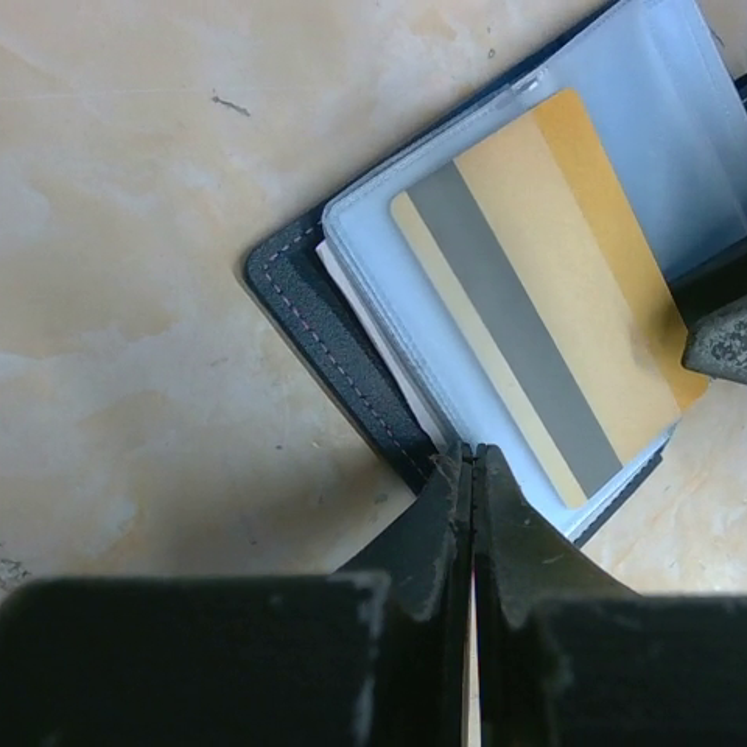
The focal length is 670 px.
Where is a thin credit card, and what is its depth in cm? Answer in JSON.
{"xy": [519, 226], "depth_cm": 15.1}
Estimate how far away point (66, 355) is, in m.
0.114
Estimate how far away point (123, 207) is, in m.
0.119
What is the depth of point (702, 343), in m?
0.156
